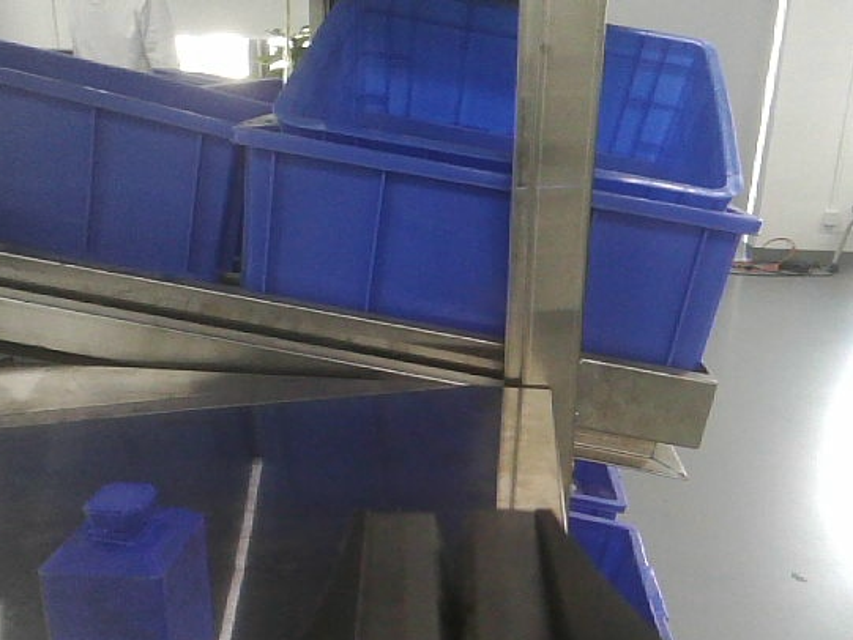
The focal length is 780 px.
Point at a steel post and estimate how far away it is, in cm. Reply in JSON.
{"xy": [557, 189], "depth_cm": 64.2}
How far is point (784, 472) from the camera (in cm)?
239.2
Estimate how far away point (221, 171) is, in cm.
75.4
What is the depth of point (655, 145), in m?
1.01
